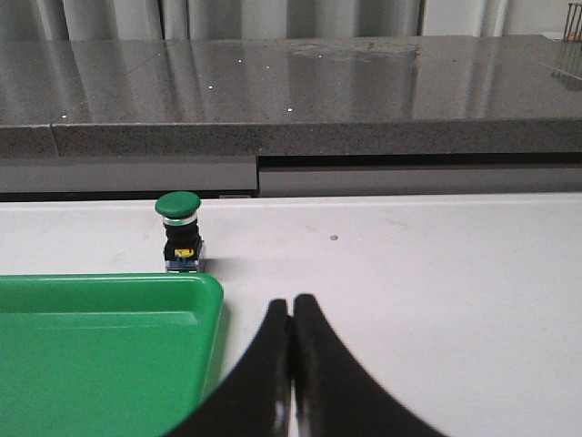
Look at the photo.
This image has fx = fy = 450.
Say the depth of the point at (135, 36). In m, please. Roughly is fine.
About 1.06 m.
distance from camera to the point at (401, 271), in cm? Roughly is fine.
About 42 cm.
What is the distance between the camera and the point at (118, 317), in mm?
About 373 mm.
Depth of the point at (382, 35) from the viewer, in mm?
About 1080 mm.
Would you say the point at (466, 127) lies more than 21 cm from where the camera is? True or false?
True.
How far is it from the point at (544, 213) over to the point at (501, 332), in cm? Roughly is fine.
About 23 cm.
